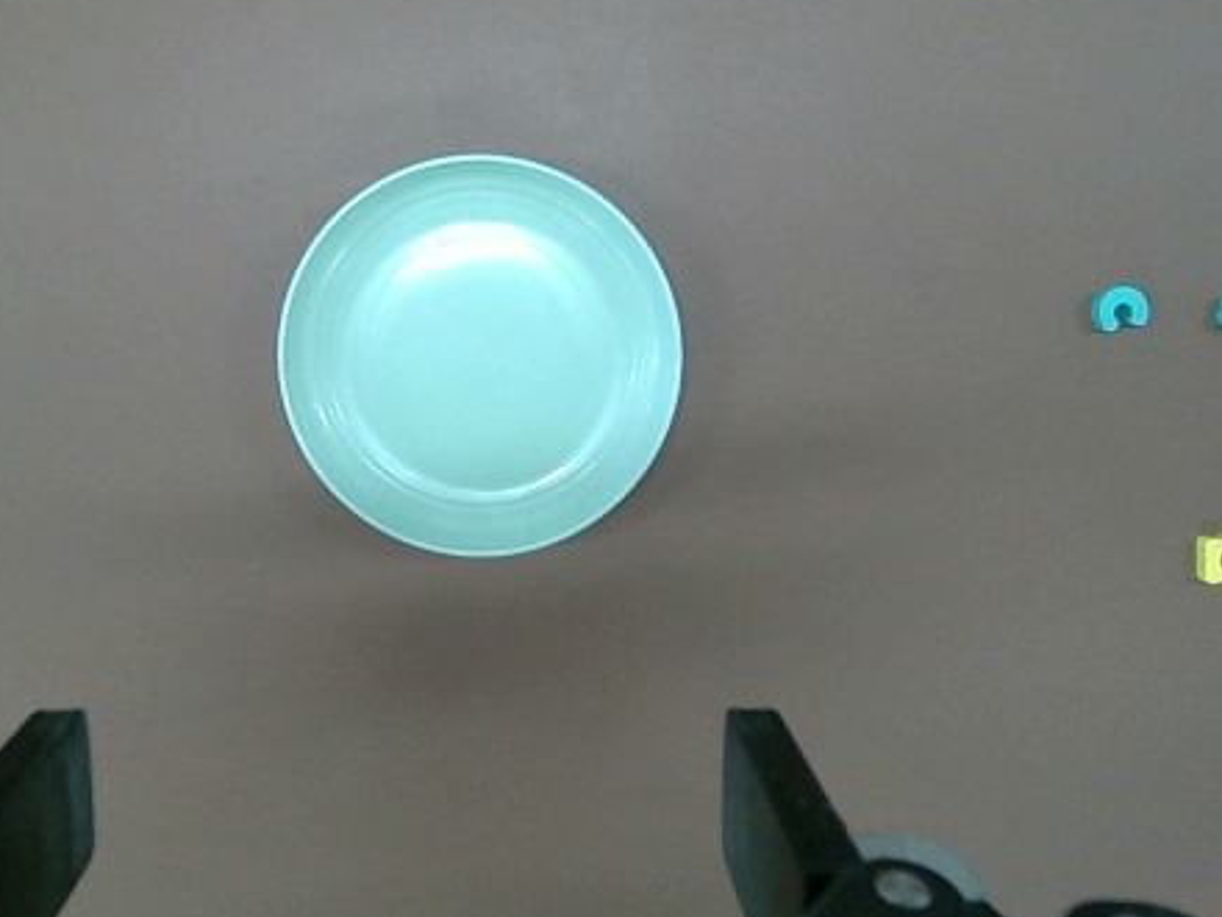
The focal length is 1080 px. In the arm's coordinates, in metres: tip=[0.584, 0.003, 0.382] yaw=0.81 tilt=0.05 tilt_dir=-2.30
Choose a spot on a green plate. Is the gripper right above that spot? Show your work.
Green plate: at (479, 334)
Spot straight below the gripper: (495, 381)
Offset right in the picture ~ -0.007 m
Offset up in the picture ~ 0.024 m
Picture right, in the arm's axes = (cos(yaw), sin(yaw)) = (cos(0.81), sin(0.81)) = (0.689, 0.724)
Picture up, in the arm's axes = (-sin(yaw), cos(yaw)) = (-0.724, 0.689)
Move = offset right * picture right + offset up * picture up = -0.007 * (0.689, 0.724) + 0.024 * (-0.724, 0.689) = (-0.022, 0.011) m
Target = tip + move = (0.584, 0.003) + (-0.022, 0.011) = (0.562, 0.014) m
Length of the move = sqrt((-0.022)**2 + 0.011**2) = 0.025 m
Lined up (within 0.02 m)? 0.025 >= 0.02, so no
